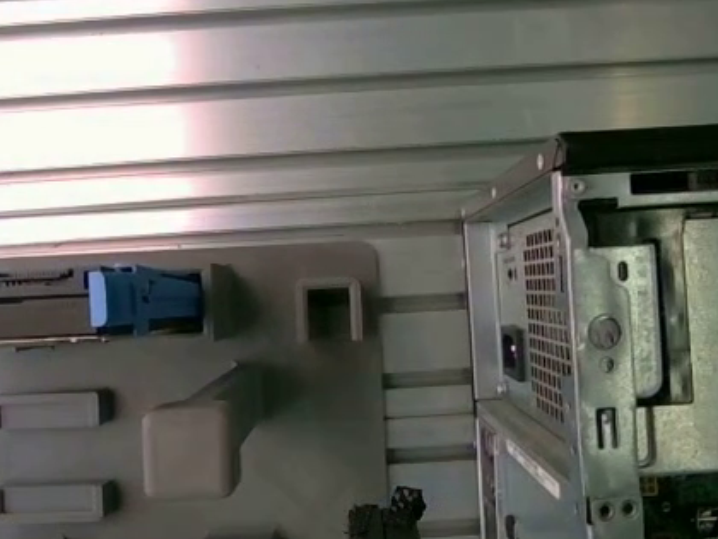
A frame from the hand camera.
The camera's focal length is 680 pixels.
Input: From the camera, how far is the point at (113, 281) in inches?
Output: 7.9 in
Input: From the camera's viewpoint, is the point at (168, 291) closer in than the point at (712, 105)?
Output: Yes
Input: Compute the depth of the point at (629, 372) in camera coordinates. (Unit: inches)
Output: 7.4 in
